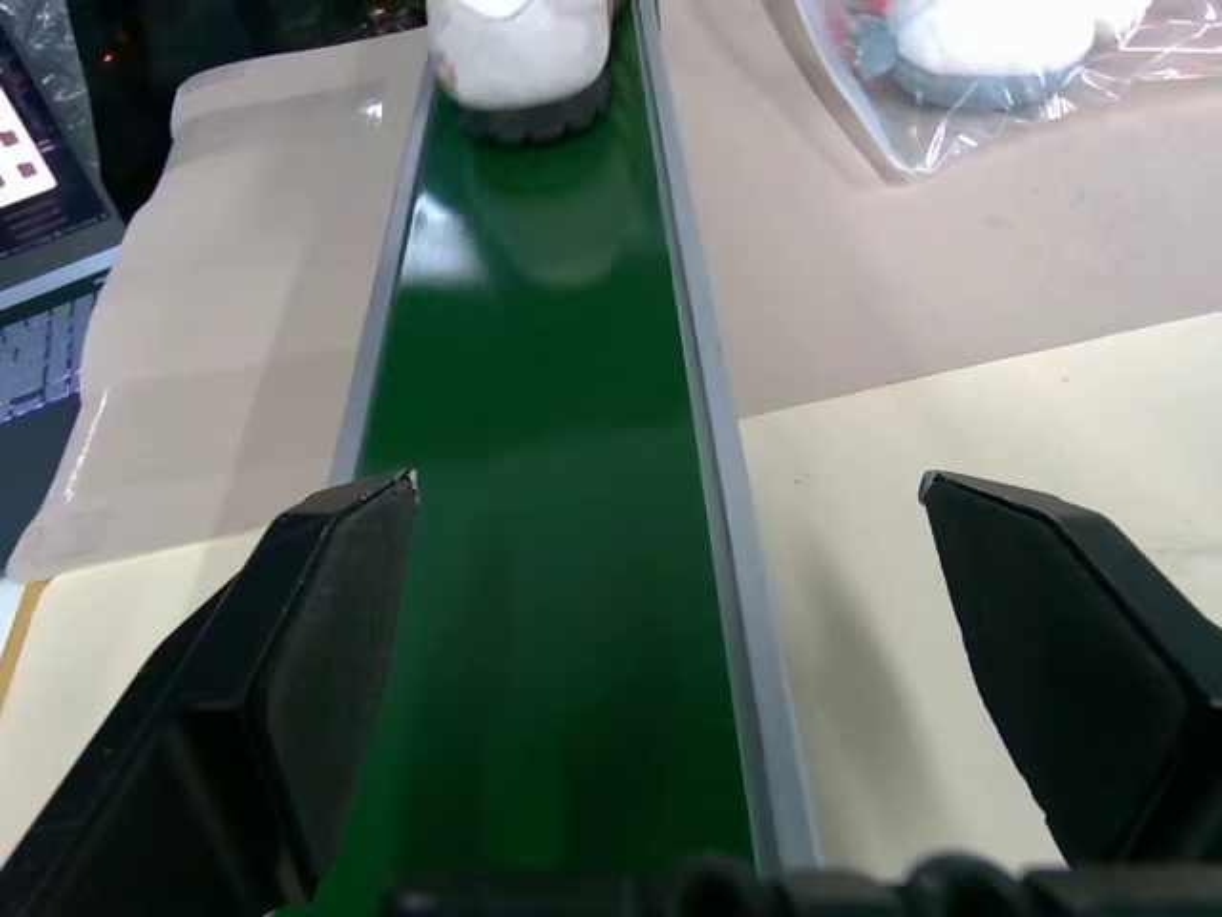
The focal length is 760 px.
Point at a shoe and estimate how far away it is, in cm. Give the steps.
Location: (520, 56)
Endpoints: (436, 71), (608, 71)
Apparent size = 608 − 436 = 172 px
Real size ≈ 5.9 cm
Depth = focal length × real size / apparent size = 760 × 5.9 / 172 = 26.1 cm
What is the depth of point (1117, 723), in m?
0.066
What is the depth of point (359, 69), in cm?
45.7
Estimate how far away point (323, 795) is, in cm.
6.9
